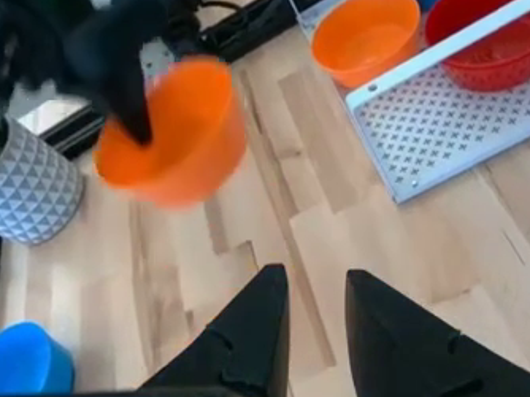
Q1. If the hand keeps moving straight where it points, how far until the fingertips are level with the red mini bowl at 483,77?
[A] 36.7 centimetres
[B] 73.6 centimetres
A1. A

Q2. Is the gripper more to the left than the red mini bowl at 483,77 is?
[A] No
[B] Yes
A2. B

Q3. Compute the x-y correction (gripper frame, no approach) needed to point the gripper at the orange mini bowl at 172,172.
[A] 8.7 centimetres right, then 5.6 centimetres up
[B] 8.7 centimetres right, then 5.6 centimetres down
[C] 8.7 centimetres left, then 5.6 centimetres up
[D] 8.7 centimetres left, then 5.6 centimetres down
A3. D

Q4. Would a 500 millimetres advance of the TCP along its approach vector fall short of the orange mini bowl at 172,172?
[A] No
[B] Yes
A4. A

